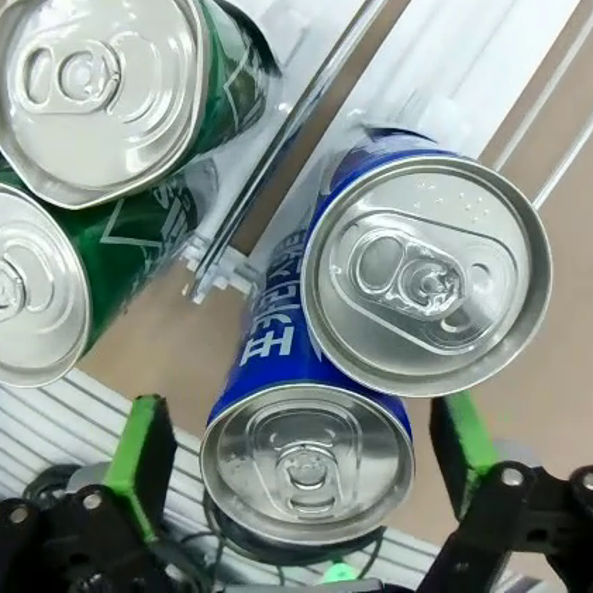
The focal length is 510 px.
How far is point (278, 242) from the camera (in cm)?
23.1
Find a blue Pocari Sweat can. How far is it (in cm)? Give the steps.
Location: (428, 262)
Edges: (393, 394), (459, 155)
Apparent span = √((459 - 393)² + (394 - 155)²) = 248 px
Real span ≈ 5.0 cm
Distance = focal length × real span / apparent span = 510 × 5.0 / 248 = 10.3 cm
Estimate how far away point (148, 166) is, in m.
0.091
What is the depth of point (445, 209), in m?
0.094
